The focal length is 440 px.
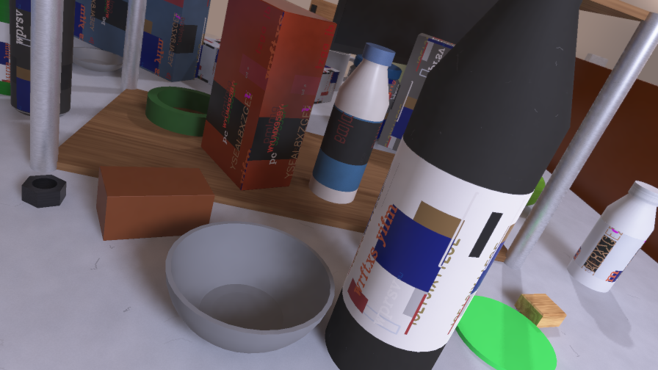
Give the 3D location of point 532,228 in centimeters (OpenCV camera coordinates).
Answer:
(20.9, 4.5, 45.1)

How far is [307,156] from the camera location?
55.5cm

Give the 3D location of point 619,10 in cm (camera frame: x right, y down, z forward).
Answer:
(24.0, -14.4, 36.4)

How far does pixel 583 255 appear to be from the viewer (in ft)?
1.604

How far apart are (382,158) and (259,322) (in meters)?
0.384

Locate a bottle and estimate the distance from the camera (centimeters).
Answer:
(615, 238), 46.1 centimeters

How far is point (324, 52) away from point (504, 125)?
0.242m

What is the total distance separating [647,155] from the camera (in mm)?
700

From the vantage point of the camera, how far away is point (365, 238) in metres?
0.266

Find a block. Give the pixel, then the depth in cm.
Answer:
(540, 310), 38.4 cm

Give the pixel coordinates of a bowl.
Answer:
[96, 59]

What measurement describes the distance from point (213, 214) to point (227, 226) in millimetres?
85

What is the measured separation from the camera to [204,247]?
305 millimetres

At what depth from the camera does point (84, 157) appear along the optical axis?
39.9 cm

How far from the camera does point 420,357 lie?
0.863 ft

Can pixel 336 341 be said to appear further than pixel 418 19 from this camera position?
No

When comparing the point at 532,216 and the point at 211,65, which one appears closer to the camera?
the point at 532,216

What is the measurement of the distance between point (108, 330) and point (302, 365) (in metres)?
0.117

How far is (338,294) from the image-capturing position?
348 mm
